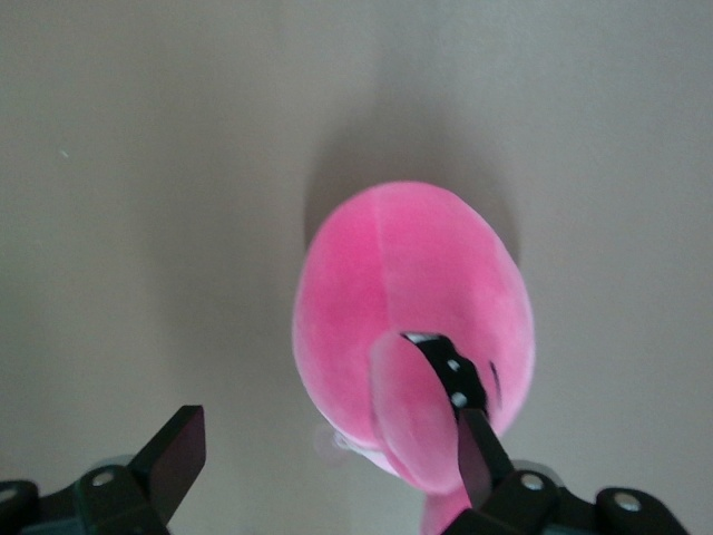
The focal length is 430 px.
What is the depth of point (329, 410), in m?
0.217
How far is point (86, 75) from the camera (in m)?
0.297
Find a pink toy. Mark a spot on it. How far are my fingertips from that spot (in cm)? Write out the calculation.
Where the fingertips would meet: at (332, 435), depth ≈ 16.4 cm
Pink toy: at (407, 268), depth ≈ 20.1 cm
Ahead = object depth - fingertip depth = 20.1 - 16.4 = 3.7 cm
Right of the fingertips ≈ 3.2 cm
Down from the fingertips ≈ -6.4 cm
Total distance = √(ahead² + right² + down²) = √(3.7² + 3.2² + (-6.4)²) = 8.1 cm
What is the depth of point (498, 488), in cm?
10.4
